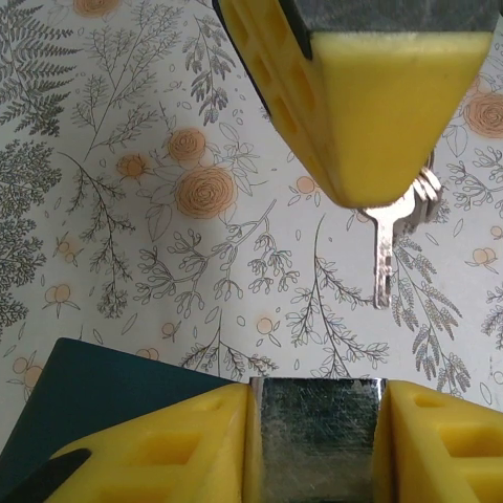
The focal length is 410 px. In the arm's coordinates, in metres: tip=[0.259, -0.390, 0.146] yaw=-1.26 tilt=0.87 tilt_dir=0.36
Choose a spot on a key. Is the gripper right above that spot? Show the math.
Key: pixel (383, 262)
Going straight down, the gripper lands at: (318, 401)
Offset right in the picture ≈ 0.016 m
Offset up in the picture ≈ 0.030 m
Picture right, in the arm's axes = (cos(yaw), sin(yaw)) = (cos(-1.26), sin(-1.26)) = (0.306, -0.952)
Picture up, in the arm's axes = (-sin(yaw), cos(yaw)) = (0.952, 0.306)
Move = offset right × picture right + offset up × picture up = 0.016 × (0.306, -0.952) + 0.030 × (0.952, 0.306) = (0.033, -0.006) m
New position = tip + move = (0.259, -0.390) + (0.033, -0.006) = (0.292, -0.396) m
Length of the move = √(0.033² + (-0.006)²) = 0.034 m
Lined up (within 0.02 m)? 0.034 ≥ 0.02, so no
